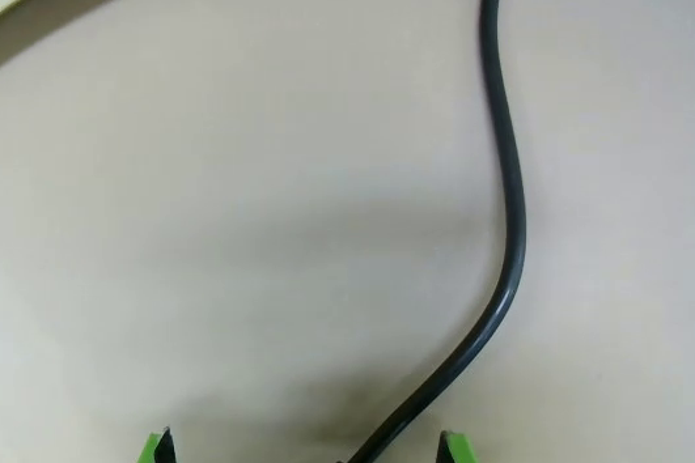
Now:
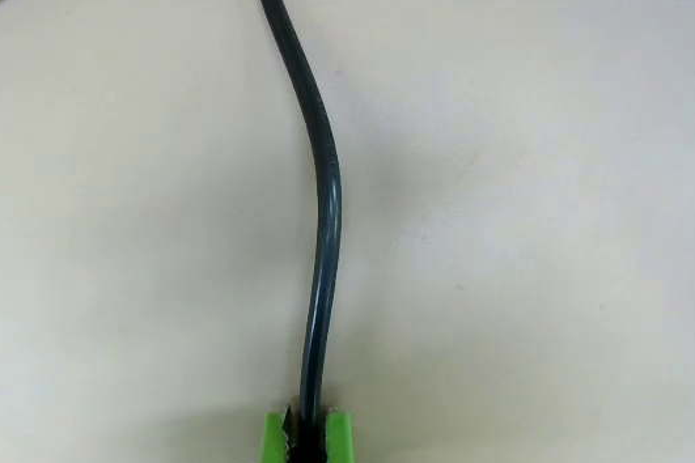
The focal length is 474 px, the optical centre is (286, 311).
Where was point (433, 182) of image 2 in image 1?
[454, 243]
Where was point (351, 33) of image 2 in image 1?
[397, 97]
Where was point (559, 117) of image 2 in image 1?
[579, 193]
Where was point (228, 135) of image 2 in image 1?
[275, 177]
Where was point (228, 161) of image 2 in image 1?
[272, 200]
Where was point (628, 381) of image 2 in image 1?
[618, 449]
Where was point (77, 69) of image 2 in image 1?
[148, 96]
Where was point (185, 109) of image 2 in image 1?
[240, 147]
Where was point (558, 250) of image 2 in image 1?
[563, 318]
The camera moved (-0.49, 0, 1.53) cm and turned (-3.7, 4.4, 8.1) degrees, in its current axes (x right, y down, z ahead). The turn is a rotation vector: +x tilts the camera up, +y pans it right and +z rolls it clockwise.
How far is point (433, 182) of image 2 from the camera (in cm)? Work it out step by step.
Match in image 1: (454, 243)
Lens distortion: too large to triangulate
Estimated depth ≈ 13.4 cm
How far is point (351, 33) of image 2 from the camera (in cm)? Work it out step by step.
Match in image 1: (397, 97)
Lens distortion: too large to triangulate
Estimated depth ≈ 12.6 cm
